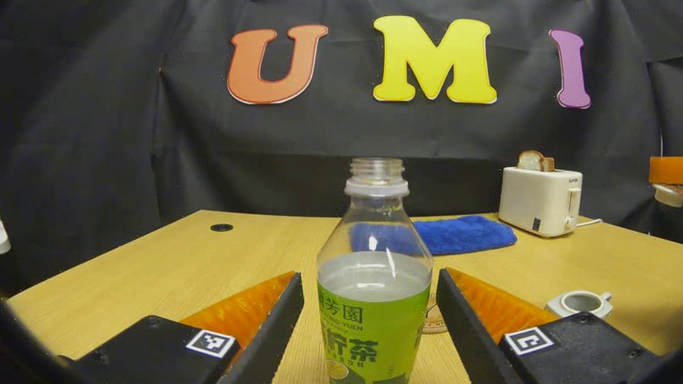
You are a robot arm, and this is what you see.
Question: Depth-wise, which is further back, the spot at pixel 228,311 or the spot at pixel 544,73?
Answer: The spot at pixel 544,73

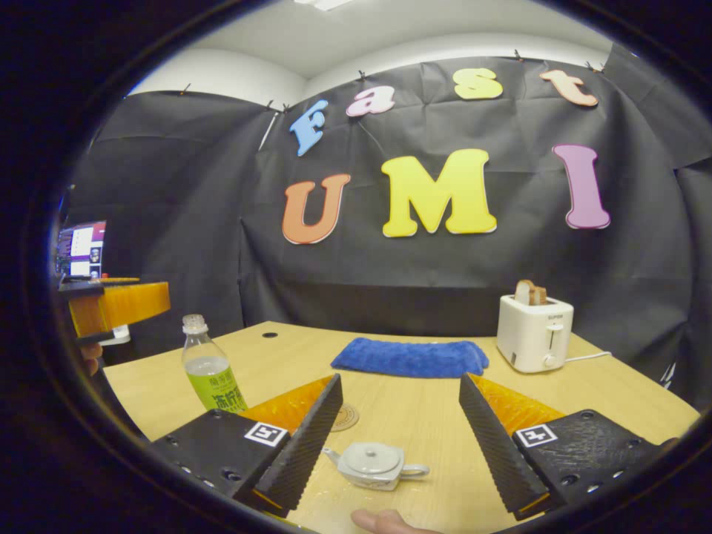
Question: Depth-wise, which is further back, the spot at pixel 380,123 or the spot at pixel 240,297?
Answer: The spot at pixel 240,297

